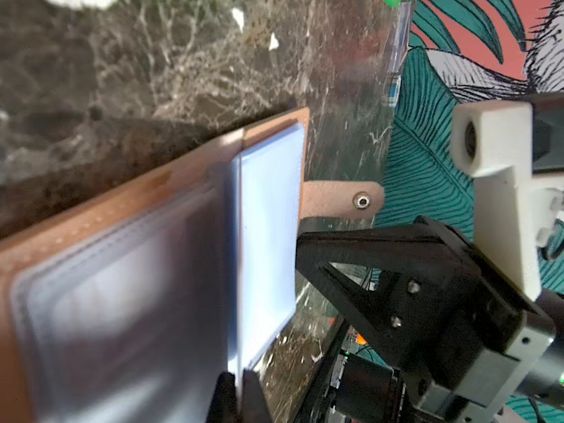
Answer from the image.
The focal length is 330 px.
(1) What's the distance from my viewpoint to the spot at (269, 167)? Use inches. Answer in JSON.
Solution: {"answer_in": 5.2}
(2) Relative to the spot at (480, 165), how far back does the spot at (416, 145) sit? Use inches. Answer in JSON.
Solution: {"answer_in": 18.0}
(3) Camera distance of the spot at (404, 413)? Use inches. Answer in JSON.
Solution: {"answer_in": 14.2}
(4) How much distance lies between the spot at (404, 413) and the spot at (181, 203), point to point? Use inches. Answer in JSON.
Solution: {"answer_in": 14.3}
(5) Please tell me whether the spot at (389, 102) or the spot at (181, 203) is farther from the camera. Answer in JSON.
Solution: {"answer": "spot at (389, 102)"}
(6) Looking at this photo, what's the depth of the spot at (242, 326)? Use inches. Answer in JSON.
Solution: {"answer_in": 5.4}
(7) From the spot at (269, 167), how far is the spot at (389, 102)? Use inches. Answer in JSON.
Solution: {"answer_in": 14.8}
